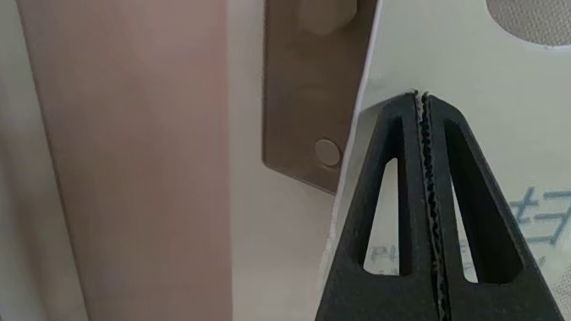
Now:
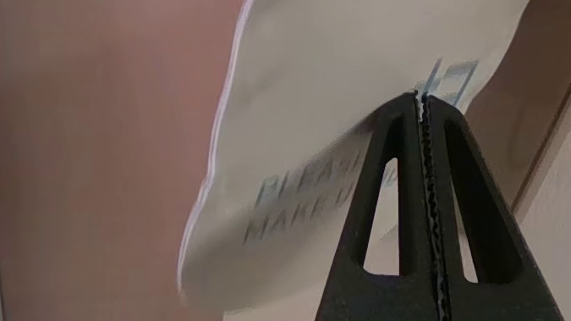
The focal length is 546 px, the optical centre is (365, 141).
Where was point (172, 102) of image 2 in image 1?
[189, 114]
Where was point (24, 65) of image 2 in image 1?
[75, 93]
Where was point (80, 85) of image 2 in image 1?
[119, 106]
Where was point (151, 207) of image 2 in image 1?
[185, 202]
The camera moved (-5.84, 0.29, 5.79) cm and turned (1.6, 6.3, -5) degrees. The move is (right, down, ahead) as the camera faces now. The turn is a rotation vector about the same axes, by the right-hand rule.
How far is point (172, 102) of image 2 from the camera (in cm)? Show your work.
Same point in image 1: (189, 114)
Lens distortion: small
Without the rotation = (189, 114) rotated by (-1.6, -6.3, 5) degrees = (123, 110)
Parallax in x = 123 − 172 = -49 px
Pixels from centre = 123 − 365 = -242 px
Depth = (focal length × move right − pixels from centre × move ahead) / parallax = (546 × (-5.84) − (-242) × 5.79) / (-49) = (-3188.64 − (-1401.18)) / (-49) = -1787.46 / (-49) = 36.5 cm
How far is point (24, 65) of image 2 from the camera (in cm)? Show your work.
Same point in image 1: (75, 93)
Lens distortion: small
Without the rotation = (75, 93) rotated by (-1.6, -6.3, 5) degrees = (-1, 76)
Parallax in x = -1 − 24 = -25 px
Pixels from centre = -1 − 365 = -366 px
Depth = (focal length × move right − pixels from centre × move ahead) / parallax = (546 × (-5.84) − (-366) × 5.79) / (-25) = (-3188.64 − (-2119.14)) / (-25) = -1069.5 / (-25) = 42.8 cm
